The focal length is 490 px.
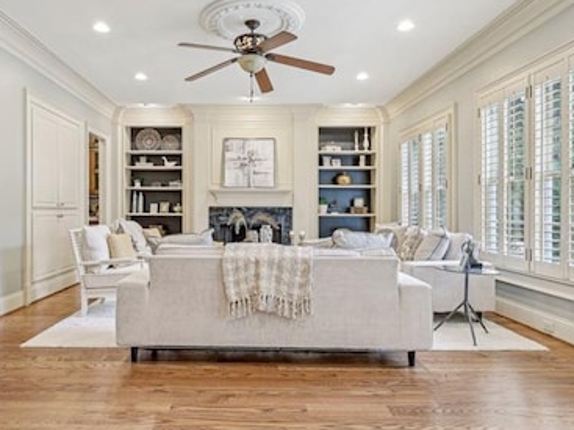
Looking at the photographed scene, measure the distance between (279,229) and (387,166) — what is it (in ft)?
7.22

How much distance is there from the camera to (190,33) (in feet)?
15.9

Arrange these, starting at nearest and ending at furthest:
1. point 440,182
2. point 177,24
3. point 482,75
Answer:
point 177,24, point 482,75, point 440,182

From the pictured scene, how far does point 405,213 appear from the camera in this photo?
26.4ft

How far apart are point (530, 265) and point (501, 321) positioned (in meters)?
0.70

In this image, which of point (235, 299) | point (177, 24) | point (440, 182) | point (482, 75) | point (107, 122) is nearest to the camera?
point (235, 299)

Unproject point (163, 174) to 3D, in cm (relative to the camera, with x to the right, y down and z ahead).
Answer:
(-238, -78, 919)

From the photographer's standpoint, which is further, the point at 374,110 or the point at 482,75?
the point at 374,110

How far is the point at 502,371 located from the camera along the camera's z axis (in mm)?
3391

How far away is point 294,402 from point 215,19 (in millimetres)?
3302

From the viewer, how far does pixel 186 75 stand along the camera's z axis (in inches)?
255

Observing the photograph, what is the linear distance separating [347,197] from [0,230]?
6.21 meters

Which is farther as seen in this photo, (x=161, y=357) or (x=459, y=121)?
(x=459, y=121)

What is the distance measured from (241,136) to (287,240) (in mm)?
1994

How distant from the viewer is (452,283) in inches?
190

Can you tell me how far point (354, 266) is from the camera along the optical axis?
11.1 feet

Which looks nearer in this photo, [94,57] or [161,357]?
[161,357]

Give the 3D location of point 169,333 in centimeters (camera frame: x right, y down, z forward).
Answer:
(-83, 83, 334)

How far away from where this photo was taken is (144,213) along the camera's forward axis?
8784 millimetres

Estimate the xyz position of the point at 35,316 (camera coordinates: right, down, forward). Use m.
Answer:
(-2.56, 1.03, 4.74)

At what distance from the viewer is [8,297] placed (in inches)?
191

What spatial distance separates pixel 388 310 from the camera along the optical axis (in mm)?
3428

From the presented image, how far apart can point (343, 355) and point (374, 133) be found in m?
6.12
